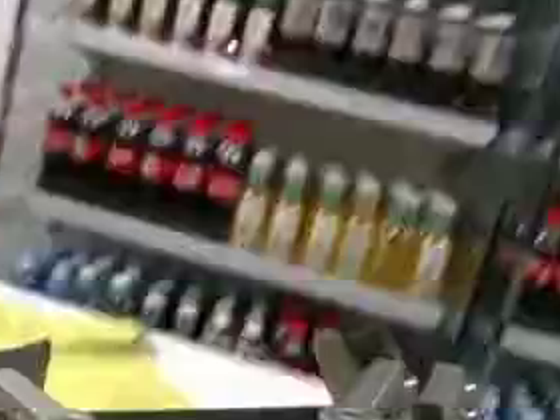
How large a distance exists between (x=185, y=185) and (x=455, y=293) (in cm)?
55.3

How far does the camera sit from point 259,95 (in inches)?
63.87

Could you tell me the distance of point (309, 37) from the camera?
4.356 feet

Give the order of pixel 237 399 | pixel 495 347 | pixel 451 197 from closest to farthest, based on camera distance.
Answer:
pixel 237 399, pixel 495 347, pixel 451 197

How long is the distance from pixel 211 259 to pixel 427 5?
640 mm

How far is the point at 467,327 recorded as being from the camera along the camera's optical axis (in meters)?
1.256

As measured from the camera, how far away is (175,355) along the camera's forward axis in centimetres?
56.8

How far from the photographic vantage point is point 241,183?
1.346 meters

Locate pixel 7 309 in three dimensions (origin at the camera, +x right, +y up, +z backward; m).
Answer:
(-0.235, -0.086, -0.542)

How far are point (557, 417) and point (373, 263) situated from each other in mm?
460

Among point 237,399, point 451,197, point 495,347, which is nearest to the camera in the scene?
point 237,399

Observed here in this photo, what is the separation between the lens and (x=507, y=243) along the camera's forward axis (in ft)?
4.031

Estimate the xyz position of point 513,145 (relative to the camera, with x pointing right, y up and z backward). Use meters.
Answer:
(0.396, 0.113, -1.226)

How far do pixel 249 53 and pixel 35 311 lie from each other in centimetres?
87.8

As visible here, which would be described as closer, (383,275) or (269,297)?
(383,275)

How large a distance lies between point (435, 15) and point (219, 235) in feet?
1.938

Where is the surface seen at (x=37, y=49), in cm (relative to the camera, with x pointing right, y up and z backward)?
(-47.9, 31.8, -125.0)

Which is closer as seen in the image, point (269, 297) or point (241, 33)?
point (241, 33)

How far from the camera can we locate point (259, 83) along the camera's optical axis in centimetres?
129.5

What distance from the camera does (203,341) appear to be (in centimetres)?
134.9

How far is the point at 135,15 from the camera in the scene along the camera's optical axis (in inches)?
52.83

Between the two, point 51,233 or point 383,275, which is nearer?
point 383,275

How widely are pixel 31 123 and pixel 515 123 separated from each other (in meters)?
0.935
